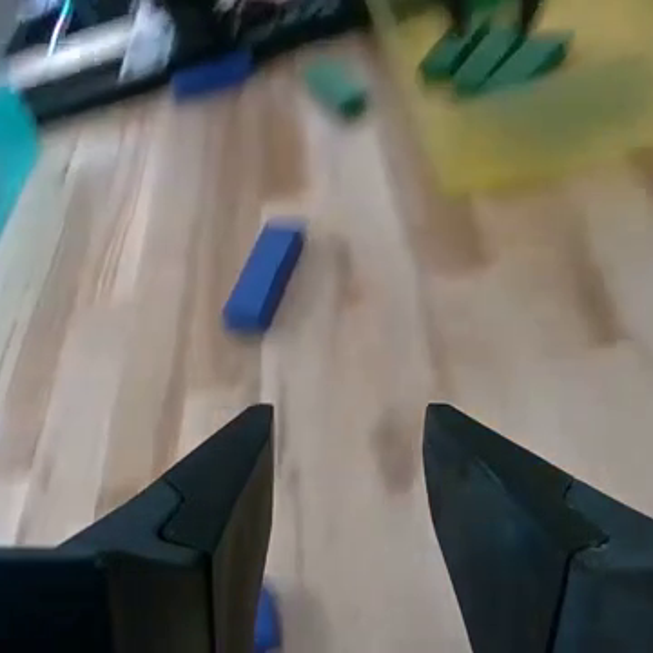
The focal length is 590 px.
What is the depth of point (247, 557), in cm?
7.8
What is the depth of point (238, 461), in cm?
8.0
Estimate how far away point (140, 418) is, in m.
0.319
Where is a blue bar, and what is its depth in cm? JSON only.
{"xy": [263, 274], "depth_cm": 33.8}
